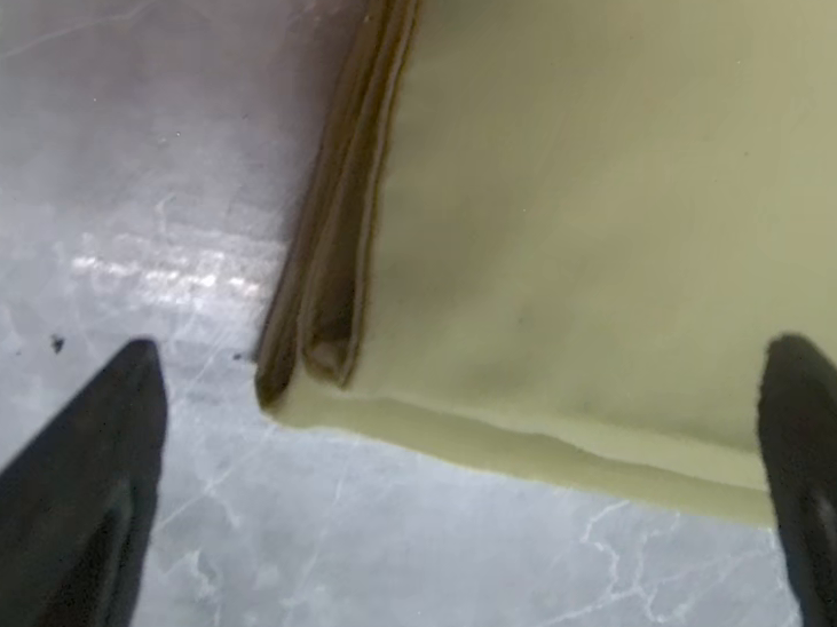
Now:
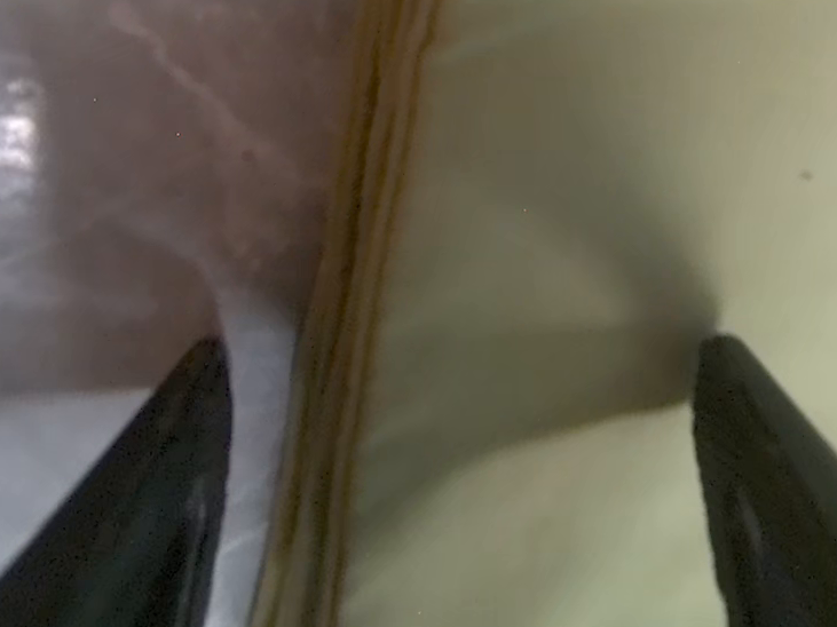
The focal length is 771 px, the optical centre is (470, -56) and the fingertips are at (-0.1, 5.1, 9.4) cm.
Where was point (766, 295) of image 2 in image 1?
[649, 65]
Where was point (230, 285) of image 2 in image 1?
[298, 32]
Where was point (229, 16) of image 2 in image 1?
out of view
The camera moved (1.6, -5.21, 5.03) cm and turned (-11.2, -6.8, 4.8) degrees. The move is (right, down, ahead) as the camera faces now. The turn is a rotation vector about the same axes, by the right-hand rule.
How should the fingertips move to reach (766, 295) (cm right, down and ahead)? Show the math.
Same point in image 1: (649, 65)
Lens distortion: small
With the camera's turn undone = (649, 65) rotated by (11.2, 6.8, -4.8) degrees = (750, -105)
Disparity in y = -105 - 295 = -400 px
Pixels from centre = -105 - (-56) = -49 px
Depth = (focal length * move down - pixels from centre * move ahead) / disparity = (771 * (-5.21) - (-49) * 5.03) / (-400) = (-4016.91 - (-246.47)) / (-400) = -3770.44 / (-400) = 9.4 cm
Right of the camera: about 3.6 cm
Down from the camera: about 4.0 cm
Offset = (right, down, depth) - fingertips = (3.6, 4.0, 9.4) - (-0.1, 5.1, 9.4) = (3.7, -1.1, 0.0) cm
If I closed now, would that point be between the fingertips? maybe
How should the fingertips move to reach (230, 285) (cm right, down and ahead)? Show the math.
Same point in image 1: (298, 32)
Lens distortion: small
With the camera's turn undone = (298, 32) rotated by (11.2, 6.8, -4.8) degrees = (394, -109)
Disparity in y = -109 - 285 = -394 px
Pixels from centre = -109 - (-56) = -53 px
Depth = (focal length * move down - pixels from centre * move ahead) / disparity = (771 * (-5.21) - (-53) * 5.03) / (-394) = (-4016.91 - (-266.59)) / (-394) = -3750.32 / (-394) = 9.5 cm
Right of the camera: about -3.0 cm
Down from the camera: about 3.9 cm
Offset = (right, down, depth) - fingertips = (-3.0, 3.9, 9.5) - (-0.1, 5.1, 9.4) = (-2.9, -1.2, 0.1) cm
If I closed now, would that point be between the fingertips? maybe
